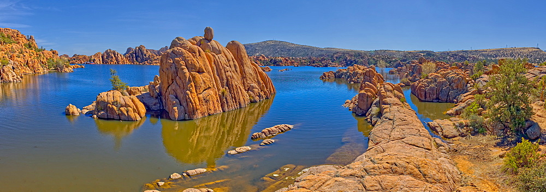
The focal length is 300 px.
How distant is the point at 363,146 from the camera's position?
3008 centimetres

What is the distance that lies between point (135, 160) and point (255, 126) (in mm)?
16072

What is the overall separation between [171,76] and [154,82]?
25.6ft

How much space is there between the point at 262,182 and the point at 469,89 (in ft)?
148

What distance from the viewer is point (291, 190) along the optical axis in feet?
52.5

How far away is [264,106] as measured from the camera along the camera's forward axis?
5341 centimetres

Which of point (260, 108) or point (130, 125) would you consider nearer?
point (130, 125)

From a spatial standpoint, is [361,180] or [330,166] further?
[330,166]

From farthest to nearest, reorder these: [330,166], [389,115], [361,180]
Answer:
[389,115]
[330,166]
[361,180]

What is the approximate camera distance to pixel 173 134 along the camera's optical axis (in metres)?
34.2

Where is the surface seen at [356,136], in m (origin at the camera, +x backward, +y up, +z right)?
(-34.09, -4.56, 9.39)

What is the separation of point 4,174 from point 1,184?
1.87m

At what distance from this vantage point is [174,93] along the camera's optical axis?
41.4 meters

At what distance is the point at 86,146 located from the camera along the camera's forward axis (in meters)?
29.3

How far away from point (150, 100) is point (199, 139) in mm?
16849

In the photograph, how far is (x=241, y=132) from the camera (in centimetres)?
3616

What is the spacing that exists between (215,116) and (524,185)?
3484 cm

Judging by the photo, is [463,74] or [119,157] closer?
[119,157]

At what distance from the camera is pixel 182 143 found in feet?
103

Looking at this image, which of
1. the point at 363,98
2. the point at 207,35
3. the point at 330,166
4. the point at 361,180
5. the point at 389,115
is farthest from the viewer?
the point at 207,35

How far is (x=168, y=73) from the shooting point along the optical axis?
140 ft

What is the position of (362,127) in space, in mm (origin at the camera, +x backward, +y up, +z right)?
(-38125, -3994, 11327)

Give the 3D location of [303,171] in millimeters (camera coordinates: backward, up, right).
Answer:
(-23328, -5814, 2381)
